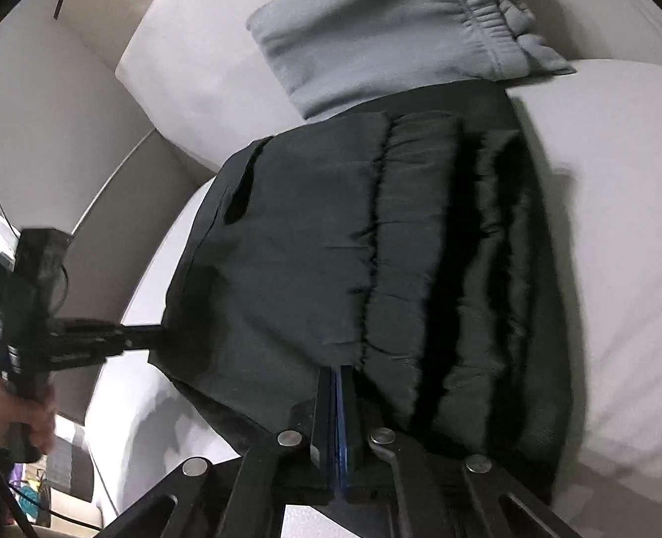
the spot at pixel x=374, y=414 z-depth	0.085 m
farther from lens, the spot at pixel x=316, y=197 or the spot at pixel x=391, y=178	the spot at pixel x=316, y=197
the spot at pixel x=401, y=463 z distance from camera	0.061 m
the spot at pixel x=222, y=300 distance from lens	0.187 m
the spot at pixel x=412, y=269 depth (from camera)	0.101 m
